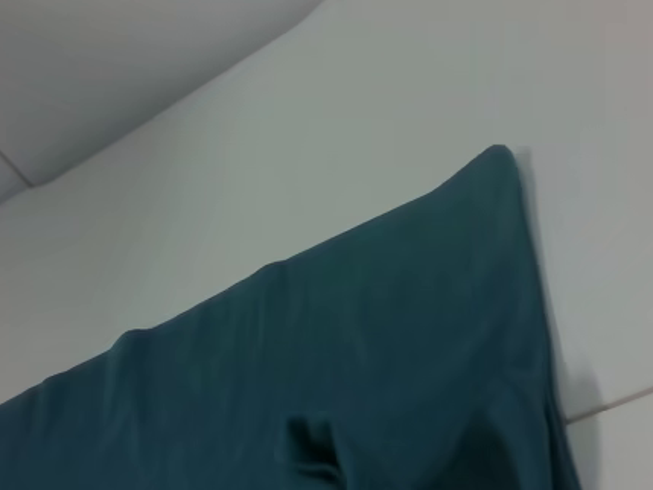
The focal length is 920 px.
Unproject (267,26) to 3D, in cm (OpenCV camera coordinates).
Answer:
(-5.7, -20.8, 89.2)

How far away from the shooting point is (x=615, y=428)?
0.351 meters

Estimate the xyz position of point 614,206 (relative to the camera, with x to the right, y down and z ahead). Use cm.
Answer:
(13.4, -1.8, 44.2)

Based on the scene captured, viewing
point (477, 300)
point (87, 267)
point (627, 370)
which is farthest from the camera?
point (87, 267)

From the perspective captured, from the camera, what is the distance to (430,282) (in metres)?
0.478

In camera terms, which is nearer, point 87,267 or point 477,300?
point 477,300

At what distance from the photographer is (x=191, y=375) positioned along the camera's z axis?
1.788 ft

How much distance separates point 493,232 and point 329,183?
171 millimetres

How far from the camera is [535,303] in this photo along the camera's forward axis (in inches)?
16.61

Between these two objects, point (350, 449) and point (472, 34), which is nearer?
point (350, 449)

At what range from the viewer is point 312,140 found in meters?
0.682

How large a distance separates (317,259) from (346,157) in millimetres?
104

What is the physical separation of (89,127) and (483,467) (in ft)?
2.335

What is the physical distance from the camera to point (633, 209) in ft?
1.421

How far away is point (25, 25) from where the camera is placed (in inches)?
35.30

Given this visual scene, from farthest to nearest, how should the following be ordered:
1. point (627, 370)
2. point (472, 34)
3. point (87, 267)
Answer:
point (87, 267) → point (472, 34) → point (627, 370)

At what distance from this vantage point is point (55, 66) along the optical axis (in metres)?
0.920

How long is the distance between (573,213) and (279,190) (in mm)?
254

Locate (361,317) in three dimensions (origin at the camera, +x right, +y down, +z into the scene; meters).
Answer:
(0.019, 0.039, 0.490)

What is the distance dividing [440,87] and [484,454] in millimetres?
330

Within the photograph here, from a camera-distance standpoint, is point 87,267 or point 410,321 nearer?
point 410,321

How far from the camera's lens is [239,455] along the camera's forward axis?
0.463 metres

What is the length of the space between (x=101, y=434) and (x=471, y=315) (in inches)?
9.79
